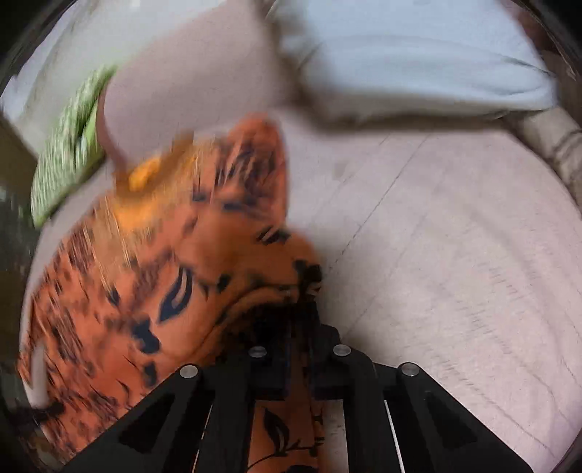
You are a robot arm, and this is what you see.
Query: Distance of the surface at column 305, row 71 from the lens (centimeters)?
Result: The camera is 13.4 centimeters from the surface at column 305, row 71.
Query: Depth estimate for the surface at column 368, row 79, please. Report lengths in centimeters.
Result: I'd estimate 12.1 centimeters.
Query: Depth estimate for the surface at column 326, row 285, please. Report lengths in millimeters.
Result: Around 127 millimeters.
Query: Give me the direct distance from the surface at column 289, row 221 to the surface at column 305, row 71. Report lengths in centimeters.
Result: It comes to 11.8 centimeters.
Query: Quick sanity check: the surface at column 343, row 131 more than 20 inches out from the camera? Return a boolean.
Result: false
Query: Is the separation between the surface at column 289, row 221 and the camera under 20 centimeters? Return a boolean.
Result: true
